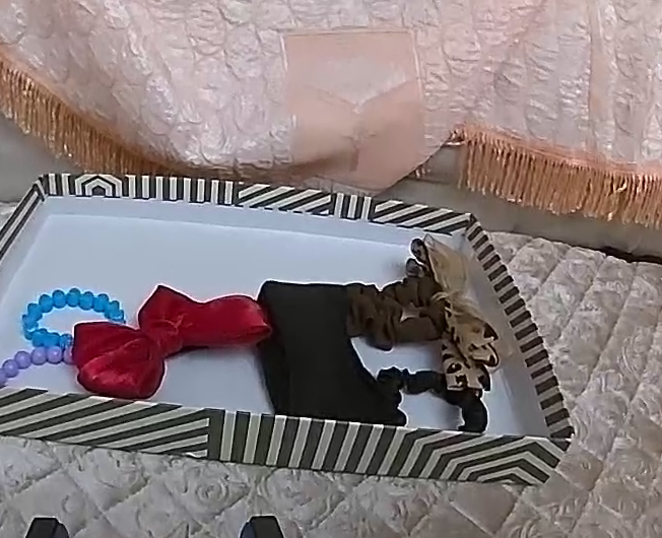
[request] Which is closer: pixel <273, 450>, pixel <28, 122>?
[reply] Pixel <273, 450>.
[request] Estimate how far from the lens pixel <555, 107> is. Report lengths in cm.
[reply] 48.3 cm.
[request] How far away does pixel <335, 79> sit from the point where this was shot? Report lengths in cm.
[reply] 45.3 cm.
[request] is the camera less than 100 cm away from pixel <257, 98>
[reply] Yes.
